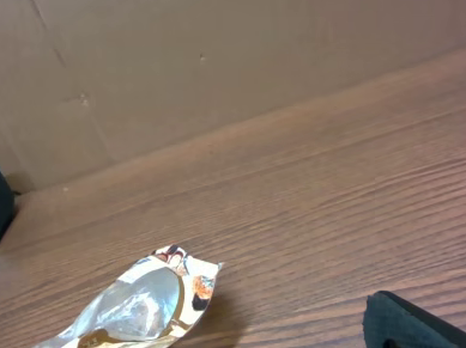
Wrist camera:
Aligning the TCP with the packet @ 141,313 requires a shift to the left.
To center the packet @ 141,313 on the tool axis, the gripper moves 1.1in to the left and 5.3in down.
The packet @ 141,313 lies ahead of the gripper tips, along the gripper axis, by 5.1in.
